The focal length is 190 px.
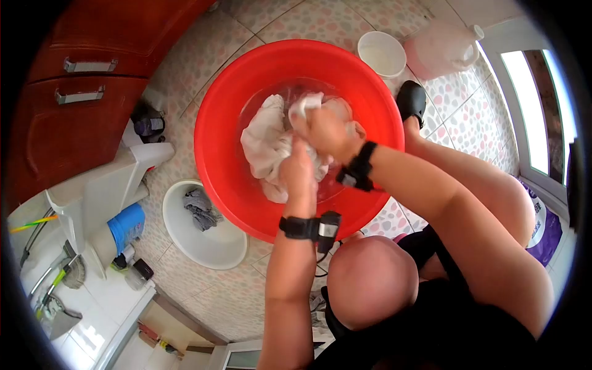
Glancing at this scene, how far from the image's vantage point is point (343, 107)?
16.72 inches

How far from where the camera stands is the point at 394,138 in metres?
0.357

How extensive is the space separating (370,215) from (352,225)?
0.050 meters

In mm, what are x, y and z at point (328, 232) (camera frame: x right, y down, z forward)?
(56, 74, 293)

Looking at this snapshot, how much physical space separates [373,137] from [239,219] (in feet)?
1.291

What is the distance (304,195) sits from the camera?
0.995ft

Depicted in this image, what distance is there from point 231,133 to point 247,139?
52 mm

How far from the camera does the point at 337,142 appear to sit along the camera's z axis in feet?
0.978

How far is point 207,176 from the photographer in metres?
0.437

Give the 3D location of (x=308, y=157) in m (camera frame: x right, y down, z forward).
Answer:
(0.023, -0.046, 0.309)

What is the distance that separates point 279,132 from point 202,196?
342mm

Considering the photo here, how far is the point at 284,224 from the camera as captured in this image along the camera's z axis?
302mm

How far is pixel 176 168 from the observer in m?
0.632

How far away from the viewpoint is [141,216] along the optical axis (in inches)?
28.97

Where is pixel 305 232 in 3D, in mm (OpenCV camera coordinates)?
(19, 74, 294)

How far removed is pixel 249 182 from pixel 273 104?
223mm

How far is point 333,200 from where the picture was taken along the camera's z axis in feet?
1.740

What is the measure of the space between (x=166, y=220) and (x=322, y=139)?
0.594 metres
